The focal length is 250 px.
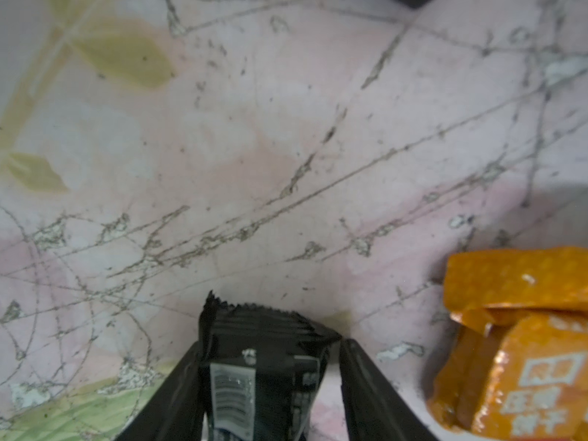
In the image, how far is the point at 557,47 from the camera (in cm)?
7.3

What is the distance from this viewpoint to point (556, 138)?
0.263 ft

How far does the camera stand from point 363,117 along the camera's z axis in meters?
0.08

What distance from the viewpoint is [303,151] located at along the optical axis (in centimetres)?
7.8

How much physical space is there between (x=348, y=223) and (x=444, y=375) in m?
0.06

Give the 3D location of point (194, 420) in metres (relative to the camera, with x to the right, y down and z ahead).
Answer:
(-0.032, 0.060, 0.078)

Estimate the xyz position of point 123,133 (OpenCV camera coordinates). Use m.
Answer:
(-0.054, -0.026, 0.074)

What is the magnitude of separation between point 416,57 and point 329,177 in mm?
39

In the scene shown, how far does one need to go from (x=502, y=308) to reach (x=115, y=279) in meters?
0.13

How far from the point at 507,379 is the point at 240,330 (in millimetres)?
81

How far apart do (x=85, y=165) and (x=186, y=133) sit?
0.119 ft

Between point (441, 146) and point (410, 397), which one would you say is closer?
point (441, 146)

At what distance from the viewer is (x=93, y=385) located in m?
0.10

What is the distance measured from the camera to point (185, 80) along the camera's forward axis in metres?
0.07

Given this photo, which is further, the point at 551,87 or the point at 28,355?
the point at 28,355

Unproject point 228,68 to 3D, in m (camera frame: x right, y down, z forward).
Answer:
(-0.019, -0.042, 0.071)

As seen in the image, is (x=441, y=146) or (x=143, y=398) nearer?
(x=441, y=146)

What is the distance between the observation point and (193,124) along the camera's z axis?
74mm

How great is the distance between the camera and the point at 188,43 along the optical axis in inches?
2.69

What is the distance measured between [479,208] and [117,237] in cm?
12.3

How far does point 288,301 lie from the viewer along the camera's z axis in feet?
0.30
